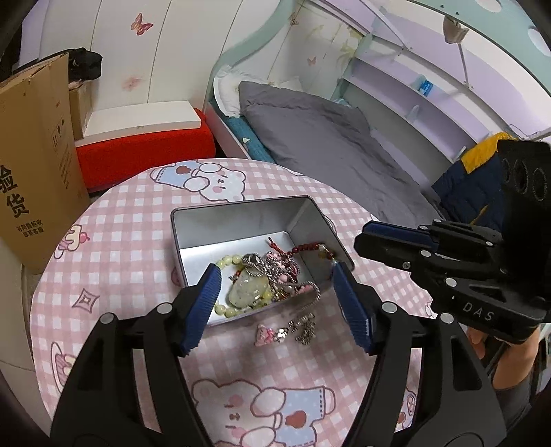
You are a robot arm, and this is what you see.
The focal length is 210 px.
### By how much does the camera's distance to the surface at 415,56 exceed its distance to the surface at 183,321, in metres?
about 0.965 metres

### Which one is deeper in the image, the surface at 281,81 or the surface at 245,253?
the surface at 281,81

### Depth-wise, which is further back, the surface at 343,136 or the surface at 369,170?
the surface at 343,136

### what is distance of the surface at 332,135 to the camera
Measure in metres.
about 1.099 metres

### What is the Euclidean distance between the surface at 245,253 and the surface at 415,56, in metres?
about 1.836 metres

